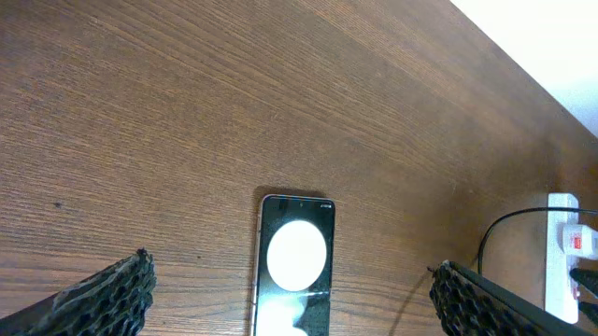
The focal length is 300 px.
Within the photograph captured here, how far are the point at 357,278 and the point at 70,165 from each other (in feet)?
0.81

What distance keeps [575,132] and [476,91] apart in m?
0.38

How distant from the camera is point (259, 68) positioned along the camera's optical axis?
0.838 feet

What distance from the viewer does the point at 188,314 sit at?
20.8 centimetres

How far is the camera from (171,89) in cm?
21.6

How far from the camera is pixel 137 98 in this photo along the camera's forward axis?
0.20m

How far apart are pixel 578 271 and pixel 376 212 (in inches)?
16.88

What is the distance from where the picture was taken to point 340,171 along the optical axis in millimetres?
290

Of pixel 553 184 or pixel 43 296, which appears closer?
pixel 43 296

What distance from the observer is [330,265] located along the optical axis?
26.5cm

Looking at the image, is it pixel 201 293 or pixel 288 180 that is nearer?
pixel 201 293

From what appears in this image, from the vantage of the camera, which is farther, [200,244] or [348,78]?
[348,78]

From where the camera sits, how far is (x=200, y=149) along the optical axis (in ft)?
0.73

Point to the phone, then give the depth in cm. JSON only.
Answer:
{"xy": [294, 266], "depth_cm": 24.6}

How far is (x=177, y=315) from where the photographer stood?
20.4 cm

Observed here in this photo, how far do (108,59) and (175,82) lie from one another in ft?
0.14

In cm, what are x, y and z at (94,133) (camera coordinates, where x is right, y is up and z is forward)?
(-12.9, 2.2, 19.0)

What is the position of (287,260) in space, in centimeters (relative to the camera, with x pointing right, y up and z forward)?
(-1.0, -7.4, 24.4)
